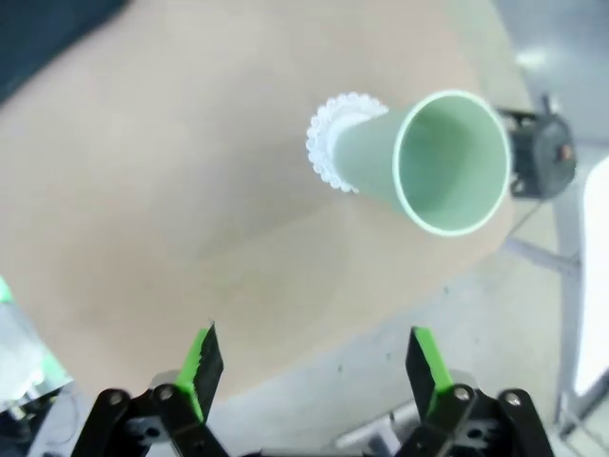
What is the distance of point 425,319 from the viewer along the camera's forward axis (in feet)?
4.797

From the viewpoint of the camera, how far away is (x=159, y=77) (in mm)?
277

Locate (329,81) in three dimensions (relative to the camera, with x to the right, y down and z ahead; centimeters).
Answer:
(2.3, -15.1, 31.0)

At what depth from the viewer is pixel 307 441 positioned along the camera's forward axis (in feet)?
4.950

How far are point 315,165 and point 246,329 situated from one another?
0.618 ft

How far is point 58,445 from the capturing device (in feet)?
3.928

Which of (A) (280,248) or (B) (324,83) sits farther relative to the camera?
(A) (280,248)

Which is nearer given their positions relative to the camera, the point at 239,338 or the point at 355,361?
the point at 239,338

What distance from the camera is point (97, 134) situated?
27.8cm

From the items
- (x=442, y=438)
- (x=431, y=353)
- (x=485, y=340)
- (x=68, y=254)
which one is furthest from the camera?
(x=485, y=340)

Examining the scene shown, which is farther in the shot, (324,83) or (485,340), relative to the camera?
(485,340)

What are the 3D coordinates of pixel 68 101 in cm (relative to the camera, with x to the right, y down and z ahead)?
(-23.3, -13.4, 26.2)

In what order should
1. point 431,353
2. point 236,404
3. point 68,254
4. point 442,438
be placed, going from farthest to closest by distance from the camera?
point 236,404 > point 68,254 > point 431,353 > point 442,438

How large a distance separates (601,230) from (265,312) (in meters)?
0.622

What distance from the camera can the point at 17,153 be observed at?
0.851 ft

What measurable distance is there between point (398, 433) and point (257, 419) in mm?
708

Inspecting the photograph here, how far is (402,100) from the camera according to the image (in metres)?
0.328

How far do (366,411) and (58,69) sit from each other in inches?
68.28

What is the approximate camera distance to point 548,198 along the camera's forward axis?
0.984m

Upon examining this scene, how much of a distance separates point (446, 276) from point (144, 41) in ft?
1.383

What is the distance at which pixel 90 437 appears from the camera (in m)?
0.071

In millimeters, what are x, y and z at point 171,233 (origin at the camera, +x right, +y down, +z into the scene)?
(-131, -4, 318)

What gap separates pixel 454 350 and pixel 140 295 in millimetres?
1621
